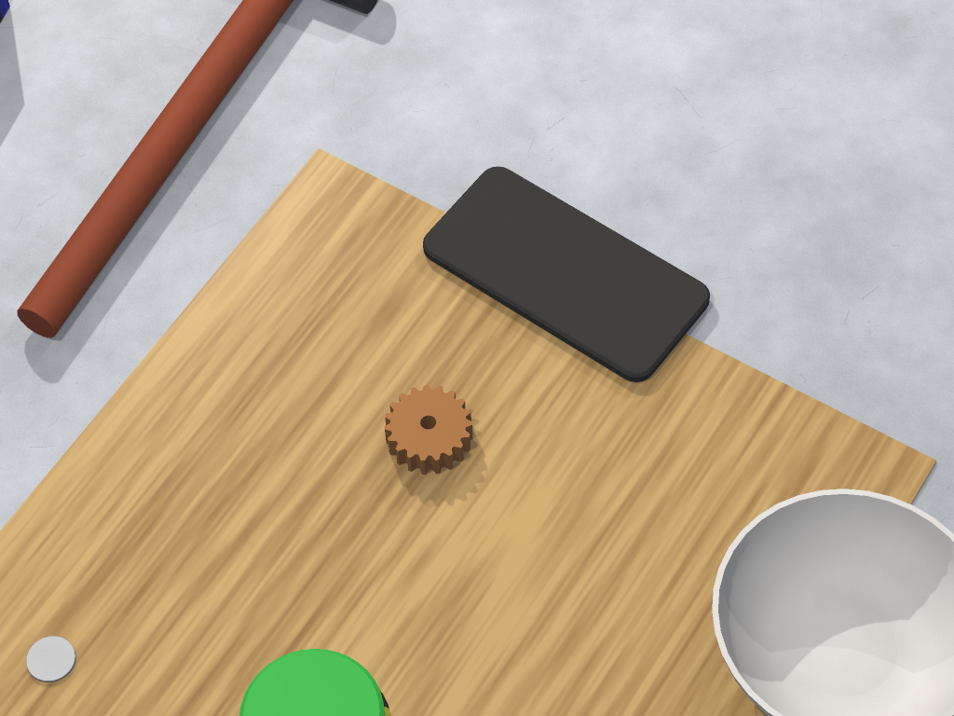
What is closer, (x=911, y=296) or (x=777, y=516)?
(x=777, y=516)

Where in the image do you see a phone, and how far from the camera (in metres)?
[567,273], 1.230 metres

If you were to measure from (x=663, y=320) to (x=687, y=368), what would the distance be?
0.030 metres

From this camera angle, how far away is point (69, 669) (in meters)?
1.114

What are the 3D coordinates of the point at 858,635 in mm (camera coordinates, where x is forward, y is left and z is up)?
(1113, -195, -141)

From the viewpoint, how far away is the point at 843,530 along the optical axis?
112.5cm

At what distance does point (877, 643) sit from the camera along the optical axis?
3.643 ft

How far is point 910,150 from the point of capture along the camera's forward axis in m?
1.283

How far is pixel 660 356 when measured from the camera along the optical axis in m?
1.200

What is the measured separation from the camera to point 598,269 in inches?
48.44

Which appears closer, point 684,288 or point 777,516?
point 777,516

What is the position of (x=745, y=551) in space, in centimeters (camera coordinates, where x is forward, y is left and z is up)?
(110.8, -13.6, -9.8)

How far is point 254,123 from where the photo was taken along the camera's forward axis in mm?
1303

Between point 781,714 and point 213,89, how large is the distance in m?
0.508

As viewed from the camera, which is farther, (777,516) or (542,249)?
(542,249)

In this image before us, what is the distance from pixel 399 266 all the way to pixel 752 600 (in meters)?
0.287

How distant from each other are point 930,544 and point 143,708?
0.408 meters

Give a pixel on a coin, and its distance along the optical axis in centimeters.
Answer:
(50, 659), 111.7 centimeters

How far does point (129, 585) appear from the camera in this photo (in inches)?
44.91
